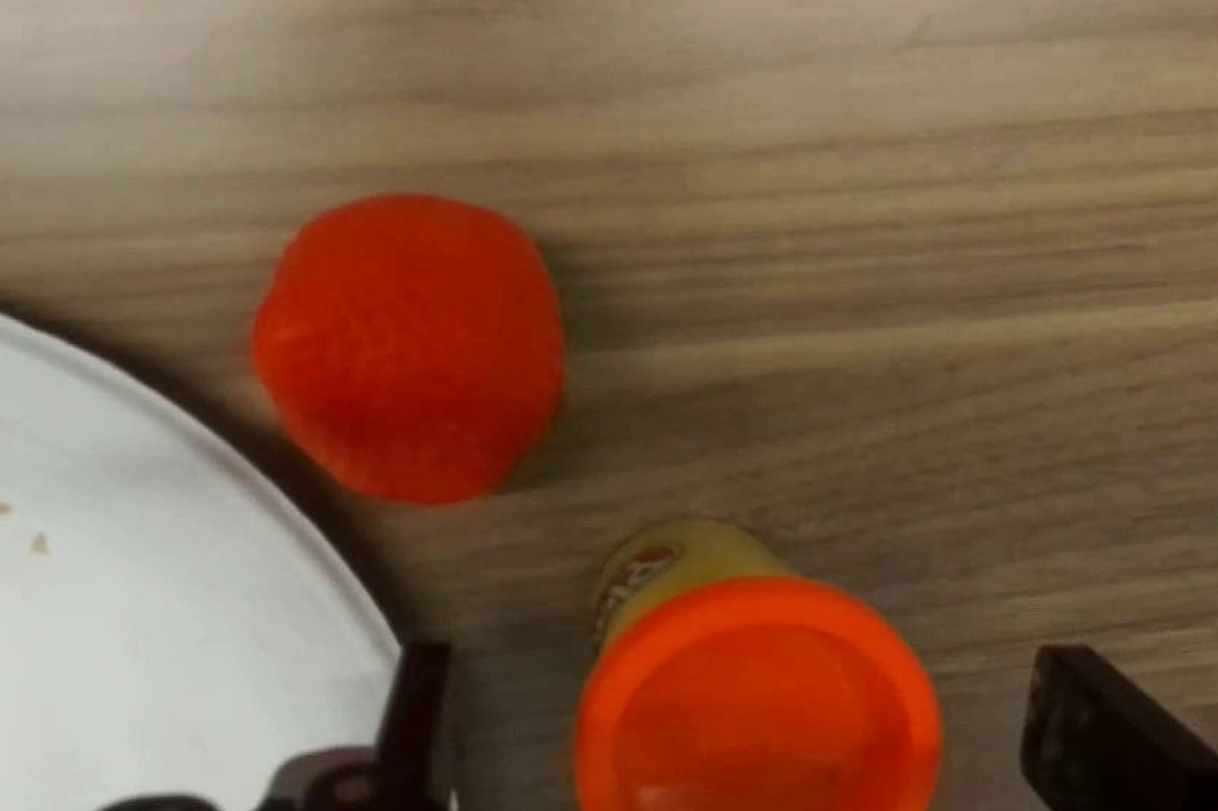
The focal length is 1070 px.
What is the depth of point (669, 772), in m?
0.15
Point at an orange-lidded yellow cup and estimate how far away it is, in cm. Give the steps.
Position in the image: (761, 715)
Opposite edges: (582, 699), (939, 751)
Apparent span = sqrt((939 - 582)^2 + (751 - 699)^2) = 361 px
True span: about 5.0 cm
Distance = focal length * true span / apparent span = 1070 * 5.0 / 361 = 14.8 cm
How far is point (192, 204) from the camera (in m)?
0.17
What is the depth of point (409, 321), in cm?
14.0
